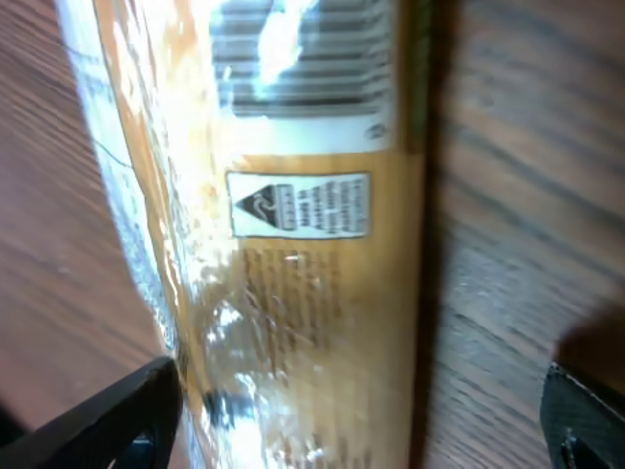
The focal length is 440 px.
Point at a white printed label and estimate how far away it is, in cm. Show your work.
Location: (288, 205)
Opposite edges: (230, 205), (368, 206)
Span in the image = sqrt((368 - 230)^2 + (206 - 205)^2) = 138 px
Real span: about 2.3 cm
Depth = focal length * real span / span in the image = 440 * 2.3 / 138 = 7.3 cm
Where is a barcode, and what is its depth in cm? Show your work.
Location: (300, 52)
Opposite edges: (213, 47), (390, 47)
Span in the image = 390 - 213 = 177 px
Real span: about 2.6 cm
Depth = focal length * real span / span in the image = 440 * 2.6 / 177 = 6.5 cm
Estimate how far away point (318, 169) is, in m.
0.071
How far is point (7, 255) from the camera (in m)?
0.212
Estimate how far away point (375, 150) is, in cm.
7.2
